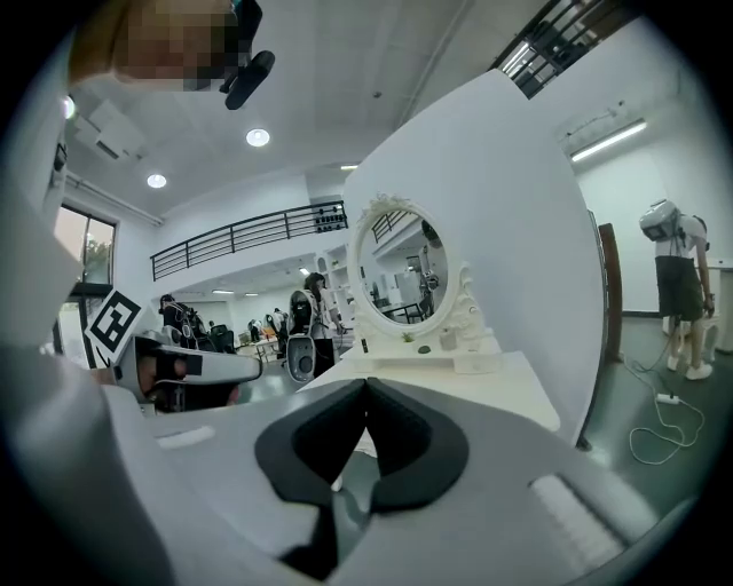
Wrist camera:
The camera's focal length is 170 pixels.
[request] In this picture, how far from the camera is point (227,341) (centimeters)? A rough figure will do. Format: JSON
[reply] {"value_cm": 267}
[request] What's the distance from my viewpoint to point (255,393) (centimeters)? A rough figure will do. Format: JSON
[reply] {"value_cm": 221}
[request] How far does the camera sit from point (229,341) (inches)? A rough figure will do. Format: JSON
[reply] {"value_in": 107}
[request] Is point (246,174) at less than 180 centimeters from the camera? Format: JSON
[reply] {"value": false}
